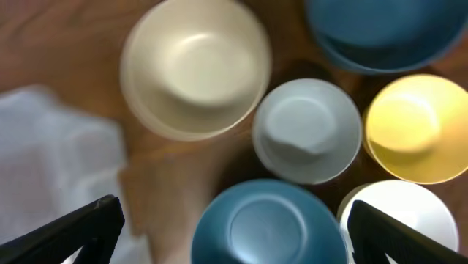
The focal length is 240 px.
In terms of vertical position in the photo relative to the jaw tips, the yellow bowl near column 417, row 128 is further up.
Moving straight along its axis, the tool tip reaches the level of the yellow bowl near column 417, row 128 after 20 centimetres.
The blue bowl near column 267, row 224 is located 24 centimetres from the end effector's fingertips.
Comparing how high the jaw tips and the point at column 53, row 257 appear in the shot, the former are higher.
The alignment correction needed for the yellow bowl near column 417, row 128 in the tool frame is 23 centimetres to the right and 5 centimetres down.
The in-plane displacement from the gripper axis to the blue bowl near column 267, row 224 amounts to 5 centimetres to the right and 17 centimetres down.
